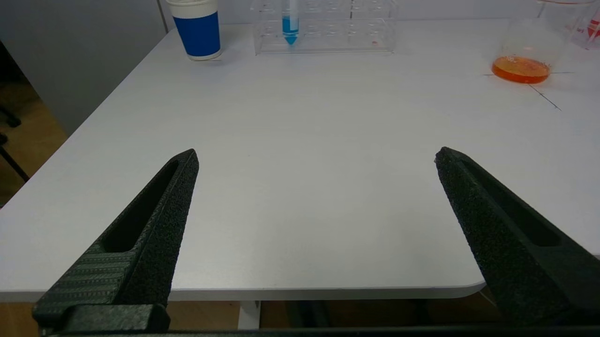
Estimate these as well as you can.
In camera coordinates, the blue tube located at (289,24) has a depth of 508 millimeters.
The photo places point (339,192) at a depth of 281 millimeters.
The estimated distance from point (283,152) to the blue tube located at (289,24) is 290 millimeters.
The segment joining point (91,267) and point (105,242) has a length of 8 millimeters.
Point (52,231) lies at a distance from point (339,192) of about 253 millimeters.
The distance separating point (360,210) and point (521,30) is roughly 361 millimeters.
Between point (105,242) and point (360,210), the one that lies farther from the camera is point (360,210).
